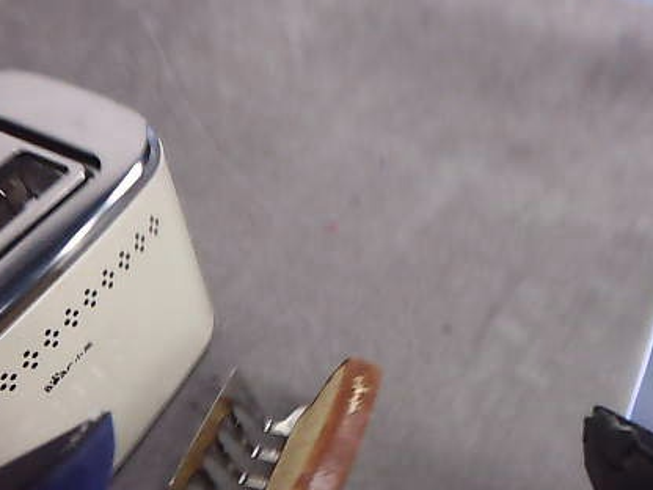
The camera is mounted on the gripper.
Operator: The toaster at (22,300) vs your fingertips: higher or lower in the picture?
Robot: higher
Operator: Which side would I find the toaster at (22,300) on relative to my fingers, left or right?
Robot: left
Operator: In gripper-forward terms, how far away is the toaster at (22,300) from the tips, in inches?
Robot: 6.9 in
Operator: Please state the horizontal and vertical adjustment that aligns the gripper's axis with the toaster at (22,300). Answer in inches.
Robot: 5.6 in to the left, then 1.6 in down
